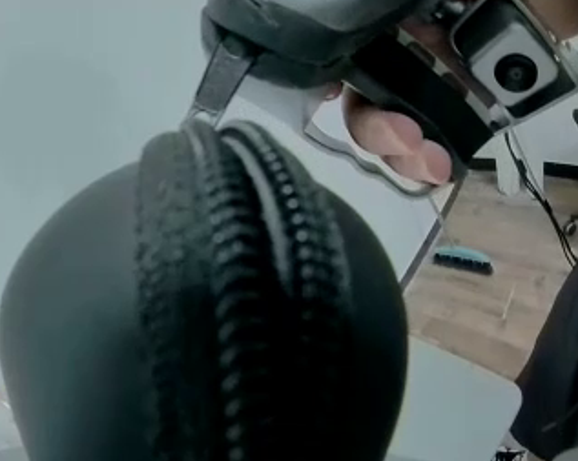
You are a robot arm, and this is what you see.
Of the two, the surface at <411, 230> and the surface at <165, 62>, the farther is the surface at <411, 230>.
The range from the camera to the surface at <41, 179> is 15.2 inches.
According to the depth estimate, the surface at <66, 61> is 16.3 inches from the camera.
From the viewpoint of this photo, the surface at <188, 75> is 23.2 inches away.
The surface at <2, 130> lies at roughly 13.2 inches from the camera.
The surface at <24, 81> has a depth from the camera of 14.2 inches.
